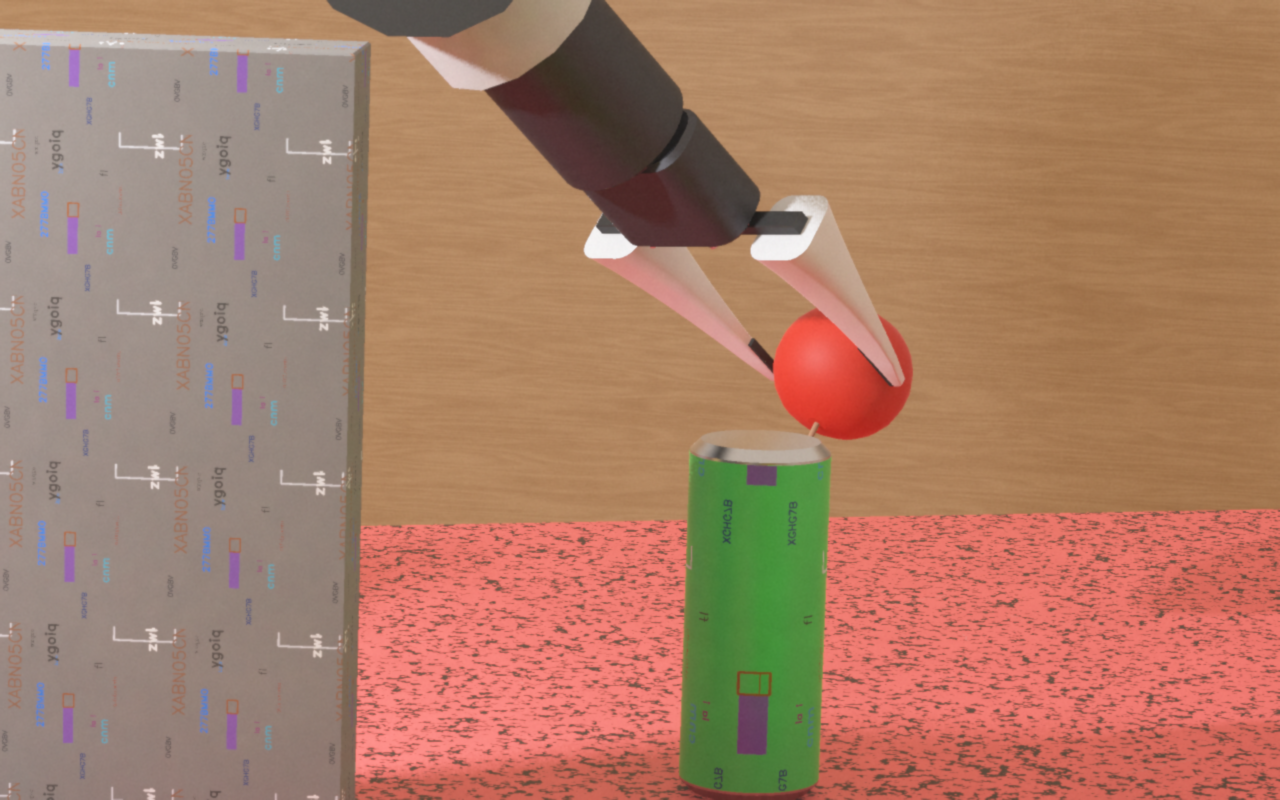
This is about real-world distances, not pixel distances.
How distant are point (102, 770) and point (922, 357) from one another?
8.656 feet

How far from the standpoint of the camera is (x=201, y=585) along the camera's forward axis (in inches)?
54.49

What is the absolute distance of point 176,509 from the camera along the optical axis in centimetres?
138.0

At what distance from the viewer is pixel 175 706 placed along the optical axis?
4.564ft

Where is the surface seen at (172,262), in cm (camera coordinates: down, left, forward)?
(-4.5, 15.4, 136.7)

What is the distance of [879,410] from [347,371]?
0.441 meters

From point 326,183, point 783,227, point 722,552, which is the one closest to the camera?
point 326,183

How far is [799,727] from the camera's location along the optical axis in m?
1.553

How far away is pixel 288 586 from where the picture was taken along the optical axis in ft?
4.538

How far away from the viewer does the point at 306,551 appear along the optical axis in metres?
1.381

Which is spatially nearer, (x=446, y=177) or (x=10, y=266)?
(x=10, y=266)

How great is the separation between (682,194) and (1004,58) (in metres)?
2.303

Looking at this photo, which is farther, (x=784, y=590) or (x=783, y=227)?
(x=783, y=227)

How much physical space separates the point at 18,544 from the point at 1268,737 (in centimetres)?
55.7

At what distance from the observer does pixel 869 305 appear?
171.6cm

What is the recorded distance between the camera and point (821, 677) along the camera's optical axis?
1563mm

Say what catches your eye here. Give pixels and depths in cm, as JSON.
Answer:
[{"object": "can", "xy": [754, 614], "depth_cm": 153.9}]

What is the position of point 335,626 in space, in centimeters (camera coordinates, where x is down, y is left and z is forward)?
(7.5, 10.1, 138.5)
